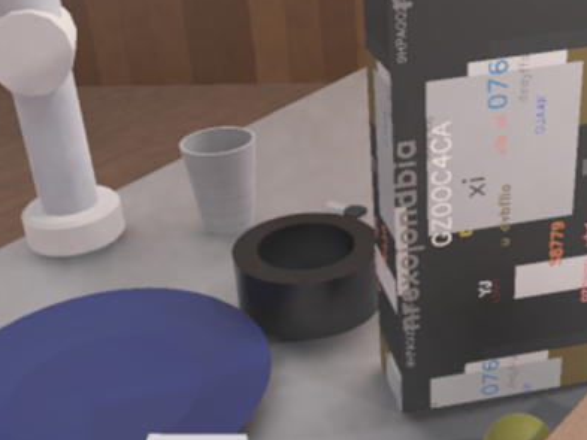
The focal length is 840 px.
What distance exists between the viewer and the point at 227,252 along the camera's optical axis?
2.449 ft

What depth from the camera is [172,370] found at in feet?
1.931

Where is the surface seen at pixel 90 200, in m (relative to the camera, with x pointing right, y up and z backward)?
(-0.188, 0.018, -0.773)

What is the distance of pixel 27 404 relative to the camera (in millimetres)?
567

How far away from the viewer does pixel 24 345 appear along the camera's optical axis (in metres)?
0.622

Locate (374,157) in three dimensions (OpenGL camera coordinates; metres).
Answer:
(0.048, 0.037, -0.502)

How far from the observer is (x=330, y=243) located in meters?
0.681

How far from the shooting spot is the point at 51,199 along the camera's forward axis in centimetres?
75.8

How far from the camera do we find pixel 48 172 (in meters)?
0.745

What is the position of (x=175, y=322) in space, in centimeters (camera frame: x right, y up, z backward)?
(-9.0, -7.8, -63.4)

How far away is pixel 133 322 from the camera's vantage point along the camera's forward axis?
25.26 inches

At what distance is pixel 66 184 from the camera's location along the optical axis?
2.465ft
